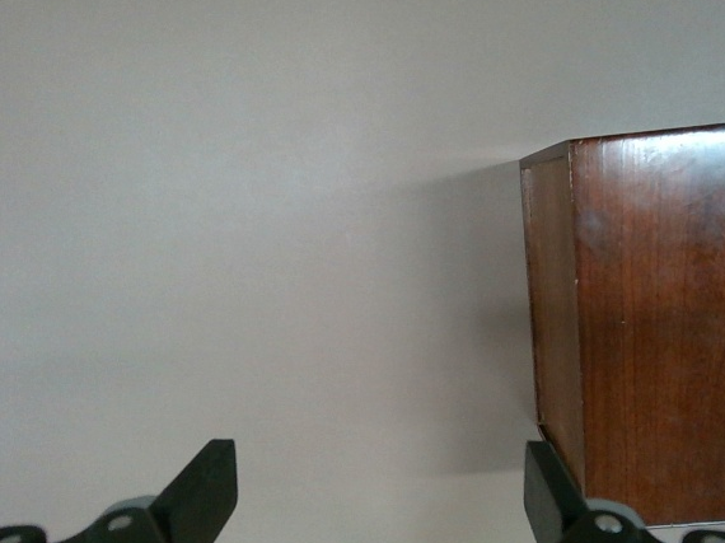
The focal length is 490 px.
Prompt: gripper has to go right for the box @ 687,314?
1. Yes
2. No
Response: 1

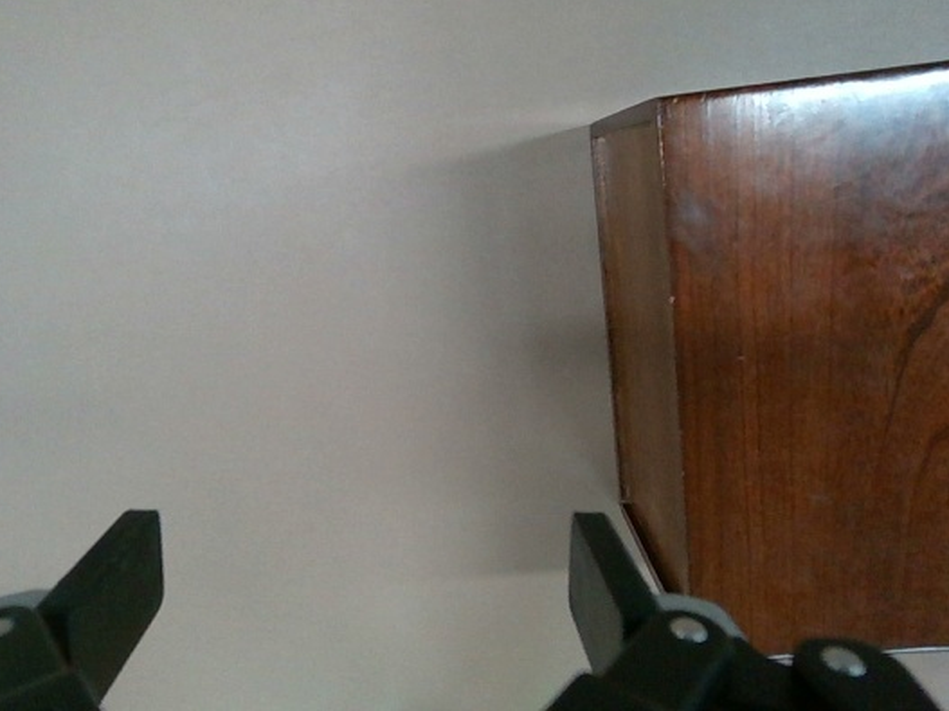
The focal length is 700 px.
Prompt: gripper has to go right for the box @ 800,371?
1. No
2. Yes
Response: 2

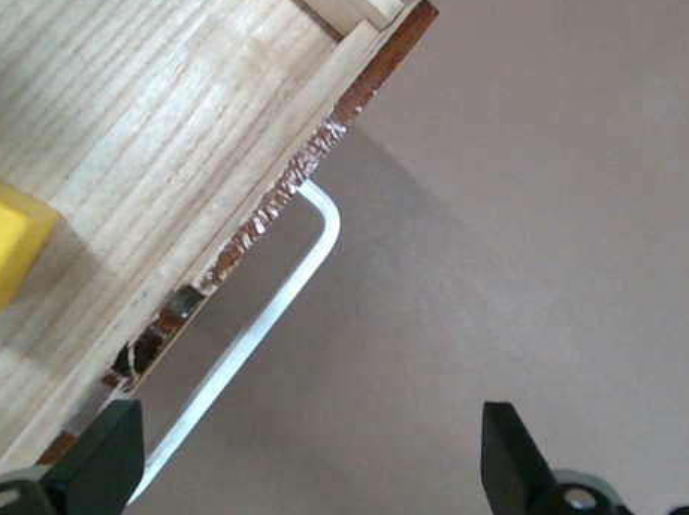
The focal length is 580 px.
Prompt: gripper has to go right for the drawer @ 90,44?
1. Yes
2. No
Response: 2

